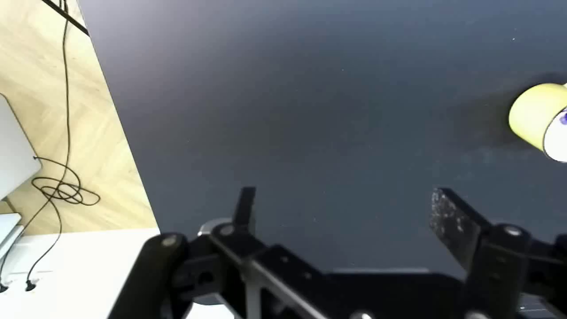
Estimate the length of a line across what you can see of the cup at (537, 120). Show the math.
Actual size ≈ 9.6 cm
Edge pixels: (537, 85), (537, 148)
Apparent size = 148 − 85 = 63 px
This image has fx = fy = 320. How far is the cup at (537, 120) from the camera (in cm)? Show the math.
Depth = focal length × actual size / apparent size = 320 × 9.6 / 63 = 48.8 cm
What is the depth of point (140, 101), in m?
0.50
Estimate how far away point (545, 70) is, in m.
0.47
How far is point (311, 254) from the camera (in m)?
0.64
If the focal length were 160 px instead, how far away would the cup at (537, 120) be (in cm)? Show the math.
Depth = focal length × actual size / apparent size = 160 × 9.6 / 63 = 24.4 cm
